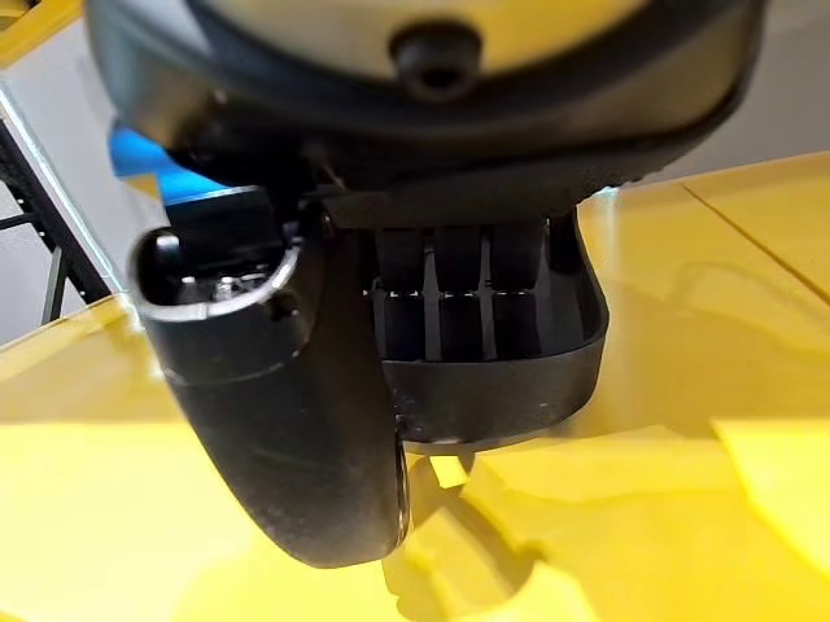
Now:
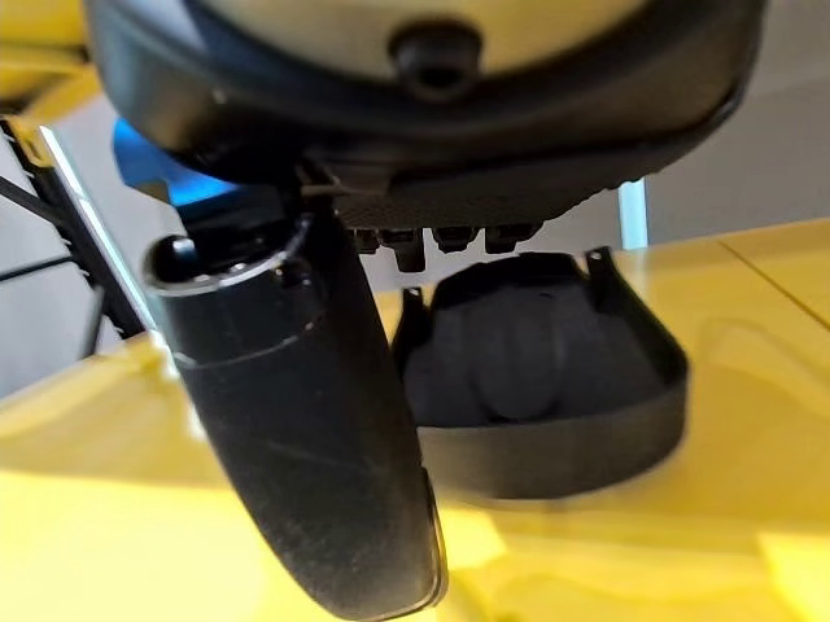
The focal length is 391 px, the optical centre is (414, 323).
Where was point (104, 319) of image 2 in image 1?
[64, 281]
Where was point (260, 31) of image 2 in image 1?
on the gripper
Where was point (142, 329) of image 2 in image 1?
[107, 293]
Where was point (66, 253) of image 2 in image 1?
[20, 213]
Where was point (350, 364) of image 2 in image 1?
on the gripper
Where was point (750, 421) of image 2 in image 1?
[691, 335]
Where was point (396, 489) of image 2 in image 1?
on the gripper
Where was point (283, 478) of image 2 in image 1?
on the gripper
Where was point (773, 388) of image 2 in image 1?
[716, 306]
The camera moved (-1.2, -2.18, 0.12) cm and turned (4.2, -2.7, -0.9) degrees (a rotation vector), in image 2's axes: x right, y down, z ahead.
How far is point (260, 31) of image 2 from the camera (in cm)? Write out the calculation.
Same point in image 1: it moves with the camera, so can't triangulate
Estimated depth ≈ 4.0 cm
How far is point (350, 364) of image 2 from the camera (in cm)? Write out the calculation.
Same point in image 1: it moves with the camera, so can't triangulate
Estimated depth ≈ 6.2 cm
